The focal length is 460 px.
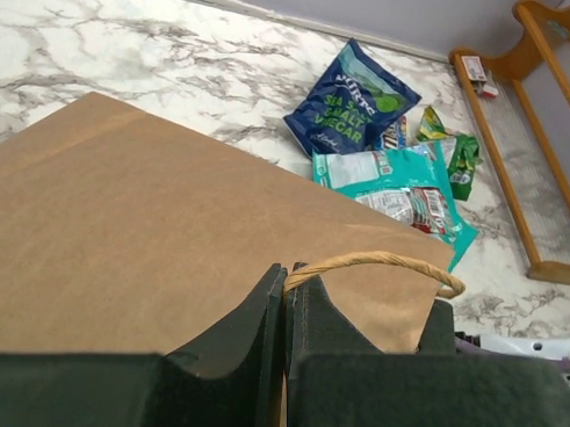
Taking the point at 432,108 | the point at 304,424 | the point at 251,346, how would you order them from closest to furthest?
1. the point at 304,424
2. the point at 251,346
3. the point at 432,108

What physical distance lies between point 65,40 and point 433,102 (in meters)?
0.585

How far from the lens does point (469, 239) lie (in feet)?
2.054

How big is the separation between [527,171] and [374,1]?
413mm

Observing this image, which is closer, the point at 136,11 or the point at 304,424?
the point at 304,424

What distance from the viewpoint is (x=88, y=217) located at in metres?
0.231

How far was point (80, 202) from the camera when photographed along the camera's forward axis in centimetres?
23.7

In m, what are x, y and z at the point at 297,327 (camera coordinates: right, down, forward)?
(0.003, 0.023, 0.090)

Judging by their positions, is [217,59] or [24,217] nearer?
[24,217]

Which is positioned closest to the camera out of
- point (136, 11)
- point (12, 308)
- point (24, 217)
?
point (12, 308)

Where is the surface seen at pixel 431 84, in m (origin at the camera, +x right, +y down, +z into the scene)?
(0.274, -0.242, 0.837)

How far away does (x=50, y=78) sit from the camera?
0.503m

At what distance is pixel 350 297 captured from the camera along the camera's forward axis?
0.215 m

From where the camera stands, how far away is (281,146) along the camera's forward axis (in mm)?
588

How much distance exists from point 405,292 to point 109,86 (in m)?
0.440

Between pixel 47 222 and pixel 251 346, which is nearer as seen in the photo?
pixel 251 346

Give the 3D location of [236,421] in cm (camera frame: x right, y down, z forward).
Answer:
(-0.5, 2.2, 4.9)

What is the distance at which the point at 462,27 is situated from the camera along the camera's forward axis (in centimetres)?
86.7

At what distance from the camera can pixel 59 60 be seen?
1.708 ft

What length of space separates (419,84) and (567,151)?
306 mm

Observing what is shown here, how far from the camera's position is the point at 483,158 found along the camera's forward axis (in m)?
0.776

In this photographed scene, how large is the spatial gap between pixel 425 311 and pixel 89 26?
0.538m

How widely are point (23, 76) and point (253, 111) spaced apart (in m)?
0.258
